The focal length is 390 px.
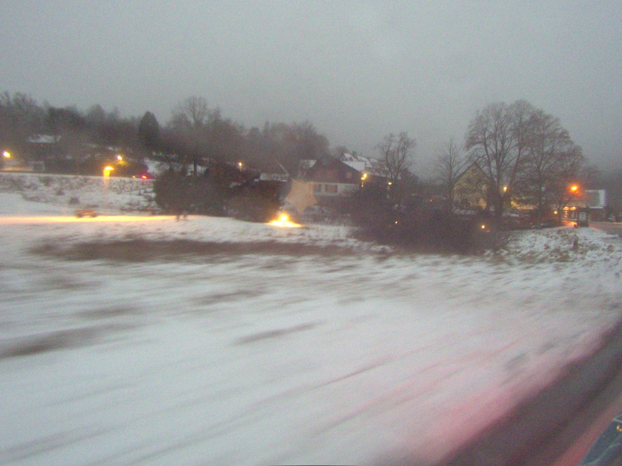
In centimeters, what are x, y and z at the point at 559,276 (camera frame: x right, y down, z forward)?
(728, 122, 1120)

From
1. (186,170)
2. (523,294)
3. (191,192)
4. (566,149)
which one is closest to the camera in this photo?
(523,294)

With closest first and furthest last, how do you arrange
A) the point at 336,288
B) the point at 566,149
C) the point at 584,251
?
the point at 336,288, the point at 584,251, the point at 566,149

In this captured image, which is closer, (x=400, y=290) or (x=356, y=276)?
(x=400, y=290)

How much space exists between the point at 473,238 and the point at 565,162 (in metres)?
39.1

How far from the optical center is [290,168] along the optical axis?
5241 centimetres

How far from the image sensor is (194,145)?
55814mm

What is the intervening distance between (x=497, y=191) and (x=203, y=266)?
7478 cm

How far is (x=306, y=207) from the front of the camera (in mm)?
71351

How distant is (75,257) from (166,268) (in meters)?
4.92

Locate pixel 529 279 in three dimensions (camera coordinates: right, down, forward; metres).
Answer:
(5.93, 1.22, 10.42)

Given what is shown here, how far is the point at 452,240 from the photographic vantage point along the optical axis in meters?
28.5

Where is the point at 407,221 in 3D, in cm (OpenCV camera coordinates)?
(796, -94, 3178)

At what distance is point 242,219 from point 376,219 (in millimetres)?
18614

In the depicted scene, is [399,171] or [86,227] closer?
[86,227]

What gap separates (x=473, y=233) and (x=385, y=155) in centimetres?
4290

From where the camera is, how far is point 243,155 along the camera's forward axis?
61.4 meters

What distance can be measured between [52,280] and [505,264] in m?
12.8

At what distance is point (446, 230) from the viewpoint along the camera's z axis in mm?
31041

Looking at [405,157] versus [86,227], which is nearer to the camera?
[86,227]

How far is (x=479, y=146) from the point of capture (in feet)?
253

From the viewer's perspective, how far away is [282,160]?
182ft

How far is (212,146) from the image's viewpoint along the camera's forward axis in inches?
2187
